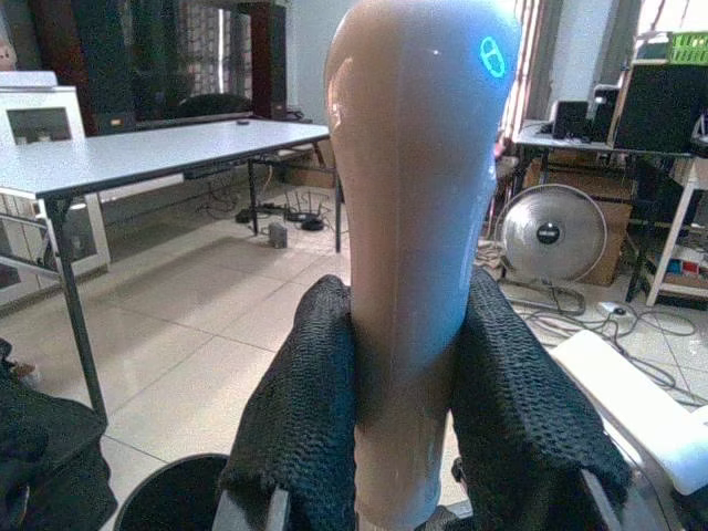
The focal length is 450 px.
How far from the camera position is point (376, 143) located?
0.208 ft

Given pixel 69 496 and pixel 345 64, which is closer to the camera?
pixel 345 64

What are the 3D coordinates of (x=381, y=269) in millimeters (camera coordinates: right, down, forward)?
(4, 0, 70)

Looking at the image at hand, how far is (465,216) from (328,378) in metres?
0.031

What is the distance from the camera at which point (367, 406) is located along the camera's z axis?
0.281ft

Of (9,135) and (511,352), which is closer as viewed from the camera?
(511,352)

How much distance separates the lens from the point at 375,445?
8.9 cm

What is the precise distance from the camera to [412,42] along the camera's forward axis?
58 mm

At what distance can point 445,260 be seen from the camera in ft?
0.221

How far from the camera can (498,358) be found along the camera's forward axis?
0.069 metres

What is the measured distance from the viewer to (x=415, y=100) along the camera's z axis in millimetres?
60

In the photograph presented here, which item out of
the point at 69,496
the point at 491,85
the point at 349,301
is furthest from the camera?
the point at 69,496

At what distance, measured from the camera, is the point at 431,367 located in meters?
0.077

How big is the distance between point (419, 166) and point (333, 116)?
0.052ft

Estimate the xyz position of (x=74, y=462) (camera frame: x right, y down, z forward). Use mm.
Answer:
(-542, 372, 856)

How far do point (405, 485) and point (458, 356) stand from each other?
3.4 cm

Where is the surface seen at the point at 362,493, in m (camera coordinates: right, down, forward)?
(0.001, 0.050, 0.099)

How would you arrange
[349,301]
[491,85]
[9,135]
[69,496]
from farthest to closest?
[9,135] > [69,496] > [349,301] > [491,85]

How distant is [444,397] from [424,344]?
0.055 ft

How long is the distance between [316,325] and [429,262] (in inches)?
0.93

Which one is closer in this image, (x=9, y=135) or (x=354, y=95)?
(x=354, y=95)

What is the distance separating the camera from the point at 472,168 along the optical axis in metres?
0.064
